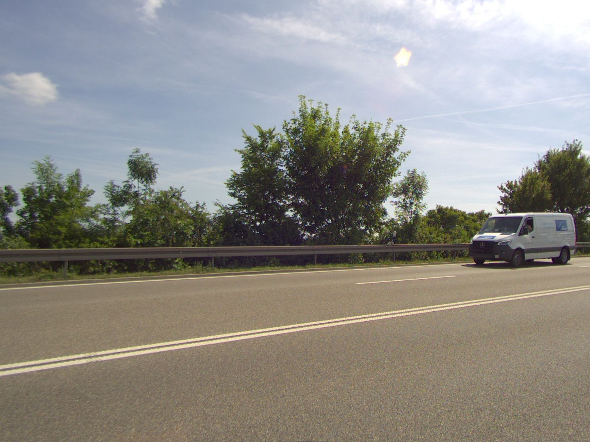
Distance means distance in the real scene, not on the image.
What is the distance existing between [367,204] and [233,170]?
6980mm

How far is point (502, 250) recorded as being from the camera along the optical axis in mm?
15866

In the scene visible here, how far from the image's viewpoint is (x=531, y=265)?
1445 cm

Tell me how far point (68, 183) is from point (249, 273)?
7562mm

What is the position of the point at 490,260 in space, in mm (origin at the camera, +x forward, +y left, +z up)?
(16798, -9216, -1778)

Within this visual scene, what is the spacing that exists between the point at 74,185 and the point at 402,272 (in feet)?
38.8

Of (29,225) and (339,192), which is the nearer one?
(29,225)

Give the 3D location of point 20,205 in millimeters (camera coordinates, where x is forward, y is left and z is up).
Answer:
(13382, 9831, 533)

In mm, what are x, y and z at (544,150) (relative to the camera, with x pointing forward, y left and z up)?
(28791, -20244, 5492)

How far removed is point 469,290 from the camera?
27.8 ft

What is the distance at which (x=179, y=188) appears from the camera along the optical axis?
1469cm

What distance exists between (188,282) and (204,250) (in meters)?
2.55

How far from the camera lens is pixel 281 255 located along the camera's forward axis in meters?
15.5

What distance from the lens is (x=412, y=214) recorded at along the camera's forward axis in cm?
2012

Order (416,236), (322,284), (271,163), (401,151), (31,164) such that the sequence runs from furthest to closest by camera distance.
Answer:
(416,236), (271,163), (401,151), (31,164), (322,284)

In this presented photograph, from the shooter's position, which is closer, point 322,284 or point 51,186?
point 322,284

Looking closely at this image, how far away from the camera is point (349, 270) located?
12.7m

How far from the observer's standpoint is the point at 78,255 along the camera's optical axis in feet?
33.4

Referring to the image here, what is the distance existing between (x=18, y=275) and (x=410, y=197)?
1746 cm

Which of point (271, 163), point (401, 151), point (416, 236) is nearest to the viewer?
point (401, 151)

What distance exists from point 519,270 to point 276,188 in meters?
9.95

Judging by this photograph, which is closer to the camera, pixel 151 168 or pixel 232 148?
pixel 151 168

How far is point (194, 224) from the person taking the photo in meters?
14.5
